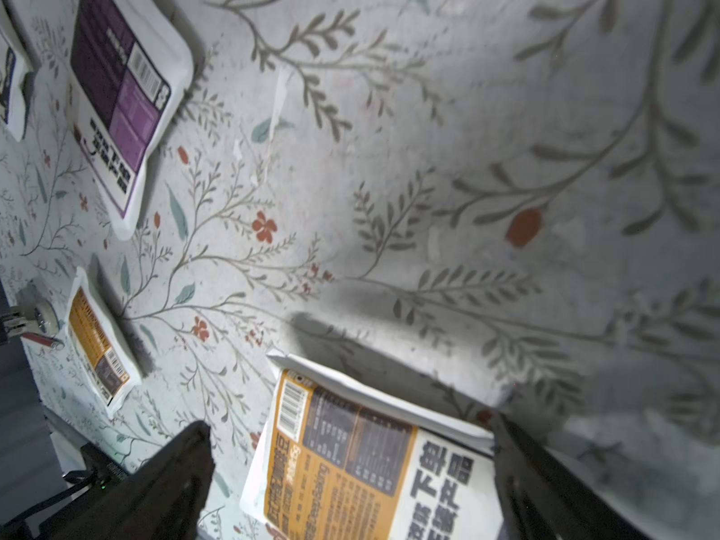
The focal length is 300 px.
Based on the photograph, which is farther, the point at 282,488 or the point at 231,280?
the point at 231,280

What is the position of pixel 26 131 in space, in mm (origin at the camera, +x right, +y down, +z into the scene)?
(-292, -113, 257)

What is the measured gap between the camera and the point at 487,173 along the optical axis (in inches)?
3.44

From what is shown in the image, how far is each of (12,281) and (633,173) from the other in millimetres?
623

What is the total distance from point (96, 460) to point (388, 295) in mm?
451

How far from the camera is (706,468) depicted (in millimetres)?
79

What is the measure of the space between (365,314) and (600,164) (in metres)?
0.084

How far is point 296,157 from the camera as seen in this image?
0.393ft

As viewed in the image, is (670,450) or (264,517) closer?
(670,450)

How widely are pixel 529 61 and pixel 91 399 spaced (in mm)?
471

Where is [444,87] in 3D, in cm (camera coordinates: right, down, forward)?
(2.4, -5.0, 8.8)

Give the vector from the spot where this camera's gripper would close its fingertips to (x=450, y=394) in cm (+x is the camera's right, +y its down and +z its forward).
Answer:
(3.3, -0.7, 1.4)

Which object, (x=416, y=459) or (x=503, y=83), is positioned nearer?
(x=503, y=83)

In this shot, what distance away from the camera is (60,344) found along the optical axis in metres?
0.338

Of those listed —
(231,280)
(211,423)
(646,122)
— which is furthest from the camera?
(211,423)

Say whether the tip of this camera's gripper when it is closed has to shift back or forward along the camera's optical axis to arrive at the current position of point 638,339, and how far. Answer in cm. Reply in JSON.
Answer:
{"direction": "back", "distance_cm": 1.7}

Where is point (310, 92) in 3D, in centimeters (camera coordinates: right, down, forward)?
(-1.8, -6.1, 11.0)

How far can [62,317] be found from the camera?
32.3 centimetres

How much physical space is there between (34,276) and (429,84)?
0.472 metres

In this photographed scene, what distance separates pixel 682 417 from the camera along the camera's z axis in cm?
7.9

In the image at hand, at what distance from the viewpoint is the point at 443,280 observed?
0.101 m

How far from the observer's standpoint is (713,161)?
66 millimetres

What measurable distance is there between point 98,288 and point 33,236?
0.466 ft

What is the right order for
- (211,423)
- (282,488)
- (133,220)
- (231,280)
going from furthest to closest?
(211,423), (133,220), (231,280), (282,488)

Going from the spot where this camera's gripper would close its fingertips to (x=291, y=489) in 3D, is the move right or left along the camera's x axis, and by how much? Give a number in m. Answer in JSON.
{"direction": "left", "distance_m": 0.028}

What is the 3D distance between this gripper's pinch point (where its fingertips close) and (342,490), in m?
0.034

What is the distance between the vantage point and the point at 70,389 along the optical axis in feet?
1.218
